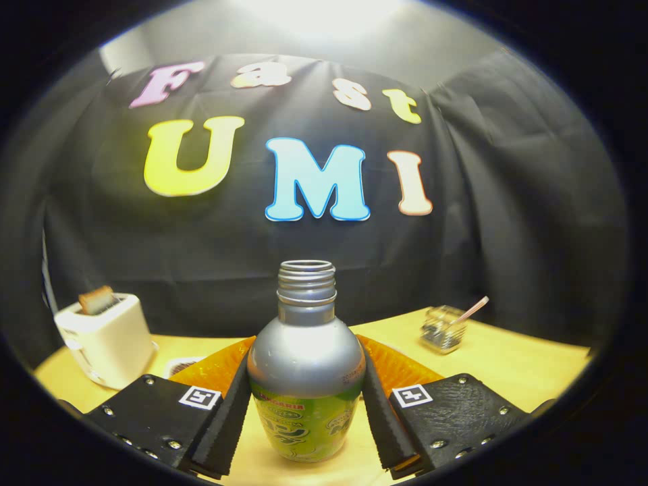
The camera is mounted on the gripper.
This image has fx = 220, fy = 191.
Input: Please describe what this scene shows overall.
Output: A gripper with two black jaws is around a silver and green metal bottle at a pale yellow table. A white toaster with bread in it is on the left, and a small glass jar with a stick in it is on the right. Colourful letters hang on a black cloth behind the table.
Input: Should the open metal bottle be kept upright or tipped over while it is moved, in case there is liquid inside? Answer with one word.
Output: Upright
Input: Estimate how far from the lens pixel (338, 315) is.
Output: Approximately 0.685 m
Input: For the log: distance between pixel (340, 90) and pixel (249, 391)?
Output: Approximately 1.118 m
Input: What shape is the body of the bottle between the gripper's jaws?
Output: It is round like a cylinder, with sloping shoulders that narrow to a threaded neck.
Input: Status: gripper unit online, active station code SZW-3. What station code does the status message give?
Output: The active station code is SZW-3.
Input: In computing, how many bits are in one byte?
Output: Eight bits
